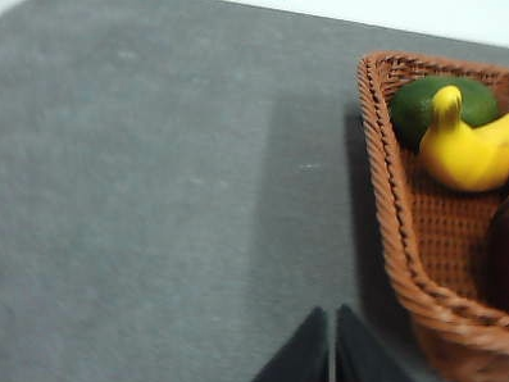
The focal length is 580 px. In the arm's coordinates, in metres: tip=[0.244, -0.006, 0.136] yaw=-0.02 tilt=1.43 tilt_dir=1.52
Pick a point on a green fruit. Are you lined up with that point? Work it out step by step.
Green fruit: pixel (413, 108)
Spot straight below the gripper: below the image
Offset right in the image: about 0.067 m
Offset up in the image: about 0.288 m
Image right, in the arm's axes = (cos(yaw), sin(yaw)) = (cos(-0.02), sin(-0.02)) = (1.000, -0.020)
Image up, in the arm's axes = (-sin(yaw), cos(yaw)) = (0.020, 1.000)
Move = offset right * image right + offset up * image up = 0.067 * (1.000, -0.020) + 0.288 * (0.020, 1.000) = (0.073, 0.287) m
New position = tip + move = (0.244, -0.006) + (0.073, 0.287) = (0.317, 0.281) m
Length of the move = sqrt(0.073^2 + 0.287^2) = 0.296 m
Lined up (within 0.02 m)? 0.296 >= 0.02, so no
